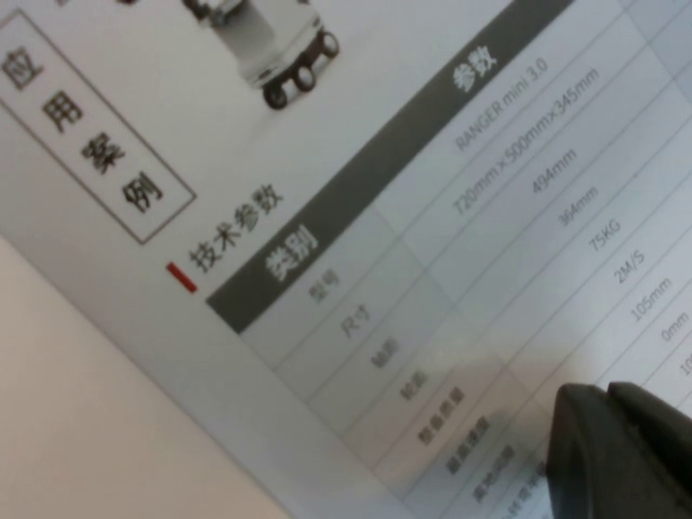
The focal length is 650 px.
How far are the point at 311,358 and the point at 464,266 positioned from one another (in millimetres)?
34

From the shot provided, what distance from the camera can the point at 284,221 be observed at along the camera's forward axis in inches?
4.53

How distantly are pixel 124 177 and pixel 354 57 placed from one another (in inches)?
1.78

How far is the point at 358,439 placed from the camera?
0.120 m

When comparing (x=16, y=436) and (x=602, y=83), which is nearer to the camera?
(x=16, y=436)

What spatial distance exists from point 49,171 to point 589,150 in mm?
100

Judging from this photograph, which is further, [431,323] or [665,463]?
[431,323]

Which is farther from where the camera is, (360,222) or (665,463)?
(360,222)

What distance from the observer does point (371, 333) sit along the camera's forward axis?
0.395 ft

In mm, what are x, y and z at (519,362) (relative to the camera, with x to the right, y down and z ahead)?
(35, 18, 128)

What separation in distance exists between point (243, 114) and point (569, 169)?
6.5 cm

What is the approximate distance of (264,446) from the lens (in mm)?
116

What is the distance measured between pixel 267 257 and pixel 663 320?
84mm

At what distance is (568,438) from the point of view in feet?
0.337

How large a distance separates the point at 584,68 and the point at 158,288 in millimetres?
92

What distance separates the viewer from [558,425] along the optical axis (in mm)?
110

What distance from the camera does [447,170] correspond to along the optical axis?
0.123 metres

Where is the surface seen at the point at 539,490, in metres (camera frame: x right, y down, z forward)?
(0.039, 0.044, 0.130)

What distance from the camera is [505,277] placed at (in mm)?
127

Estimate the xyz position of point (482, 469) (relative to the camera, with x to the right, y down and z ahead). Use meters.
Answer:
(0.027, 0.039, 0.127)

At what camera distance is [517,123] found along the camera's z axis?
0.126m
